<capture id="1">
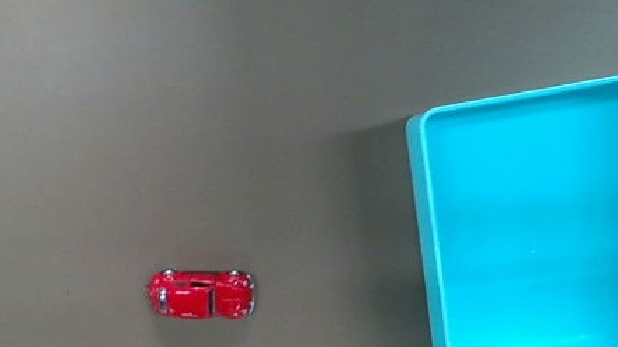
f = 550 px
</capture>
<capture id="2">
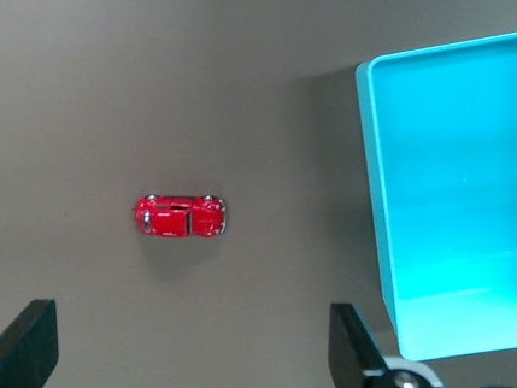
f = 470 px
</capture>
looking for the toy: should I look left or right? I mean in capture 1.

Left

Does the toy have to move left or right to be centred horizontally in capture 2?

Right

